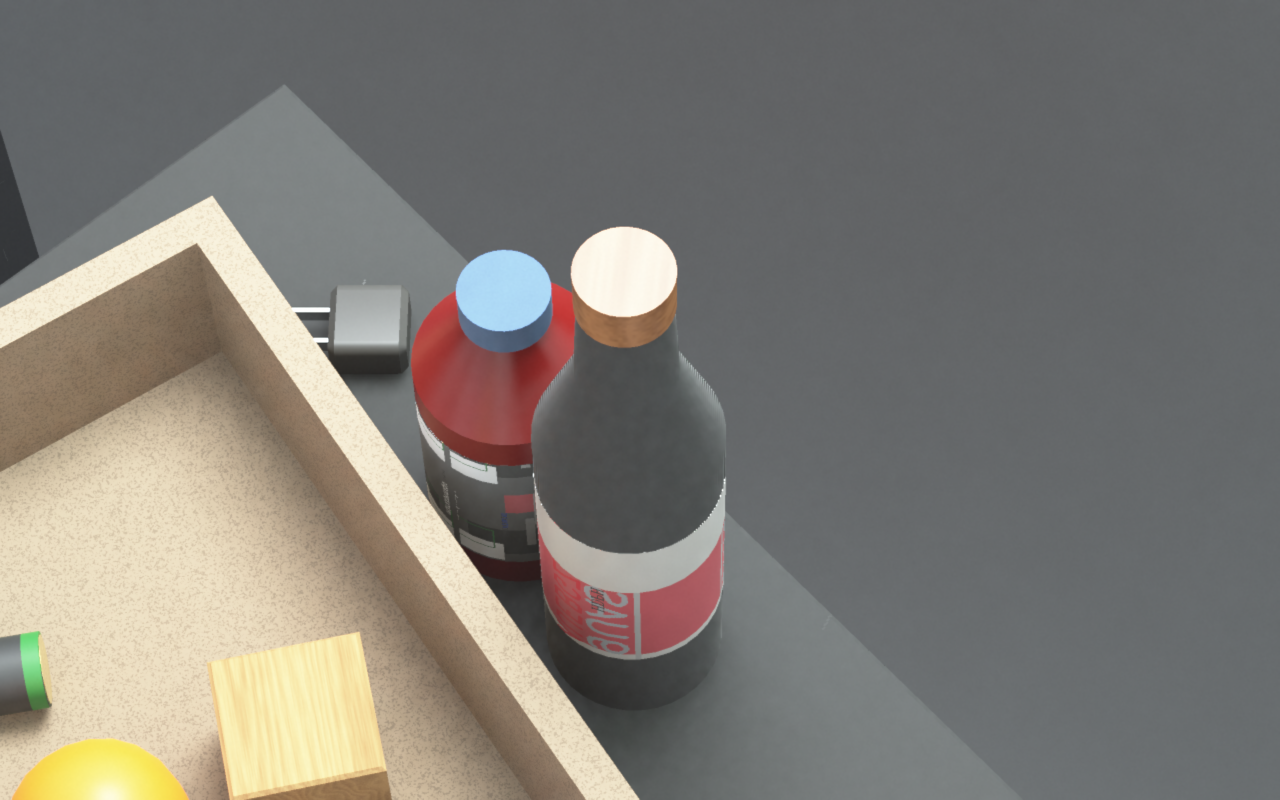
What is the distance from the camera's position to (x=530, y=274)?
1.075 metres

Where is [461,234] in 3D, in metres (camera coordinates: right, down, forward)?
(-0.112, -0.104, 2.139)

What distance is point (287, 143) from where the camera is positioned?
4.164 feet

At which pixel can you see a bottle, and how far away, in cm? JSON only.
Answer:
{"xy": [489, 404], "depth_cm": 108.8}

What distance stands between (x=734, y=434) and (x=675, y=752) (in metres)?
0.927

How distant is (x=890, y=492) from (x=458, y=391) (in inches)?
38.49

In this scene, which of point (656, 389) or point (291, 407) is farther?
point (291, 407)

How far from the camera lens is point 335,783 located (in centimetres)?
108.6

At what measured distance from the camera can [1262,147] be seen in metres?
2.165

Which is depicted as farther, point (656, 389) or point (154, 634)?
point (154, 634)

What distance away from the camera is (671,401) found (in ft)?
3.315

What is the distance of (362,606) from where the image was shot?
46.05 inches

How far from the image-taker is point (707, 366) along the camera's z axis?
208.9cm

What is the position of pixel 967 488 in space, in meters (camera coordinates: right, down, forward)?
(0.196, 0.053, 2.045)

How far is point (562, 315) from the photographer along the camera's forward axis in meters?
1.094

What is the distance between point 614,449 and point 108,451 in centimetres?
25.8

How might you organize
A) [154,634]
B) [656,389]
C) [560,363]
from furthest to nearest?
[154,634], [560,363], [656,389]

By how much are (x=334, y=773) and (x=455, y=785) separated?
0.209ft
